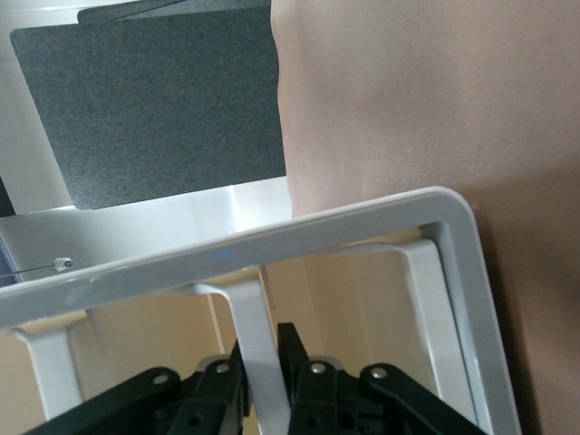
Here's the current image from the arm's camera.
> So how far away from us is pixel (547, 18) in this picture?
9.7 centimetres
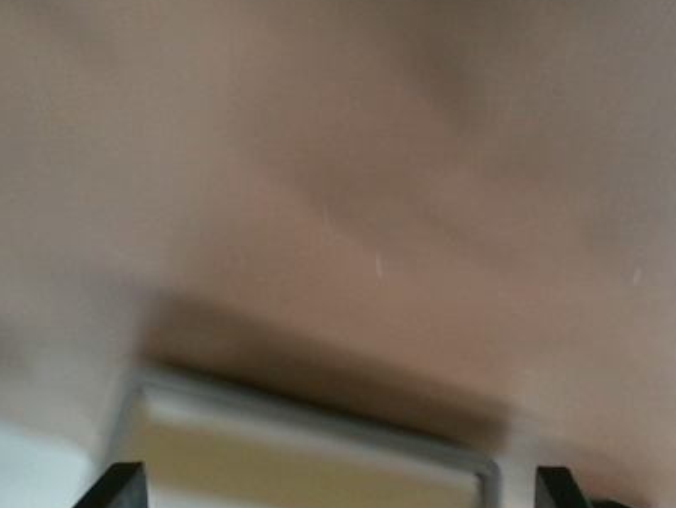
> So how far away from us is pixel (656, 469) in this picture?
44.8 centimetres
